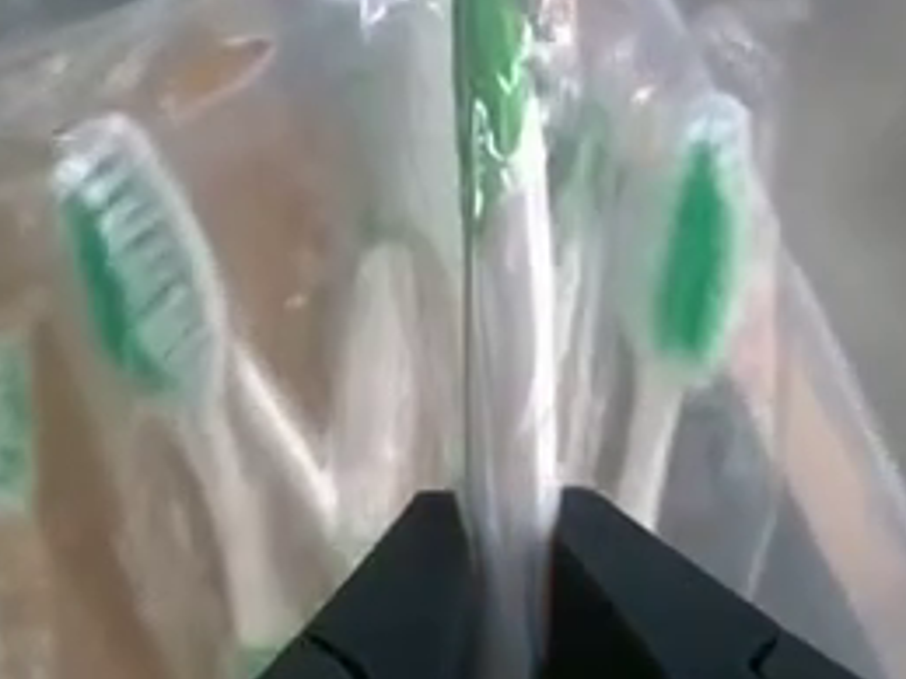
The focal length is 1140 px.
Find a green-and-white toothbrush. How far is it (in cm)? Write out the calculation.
Location: (687, 190)
Edges: (615, 300), (740, 314)
Size in the image = sqrt((740 - 615)**2 + (314 - 300)**2) = 126 px
Physical size ~ 1.3 cm
Depth = focal length * physical size / size in the image = 1140 * 1.3 / 126 = 11.8 cm
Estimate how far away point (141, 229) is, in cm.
11.2
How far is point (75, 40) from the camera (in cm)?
11.0
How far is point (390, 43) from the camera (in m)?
0.12
